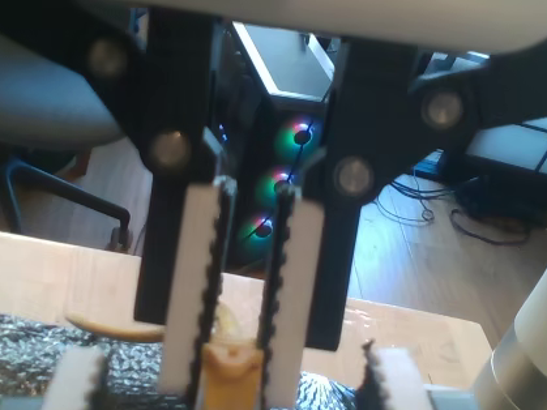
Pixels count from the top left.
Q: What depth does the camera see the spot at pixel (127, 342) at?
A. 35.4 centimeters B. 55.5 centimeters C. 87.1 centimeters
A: B
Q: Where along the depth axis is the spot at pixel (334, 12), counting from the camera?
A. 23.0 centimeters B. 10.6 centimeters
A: B
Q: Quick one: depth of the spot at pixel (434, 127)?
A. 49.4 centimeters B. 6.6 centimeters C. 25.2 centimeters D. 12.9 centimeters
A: D
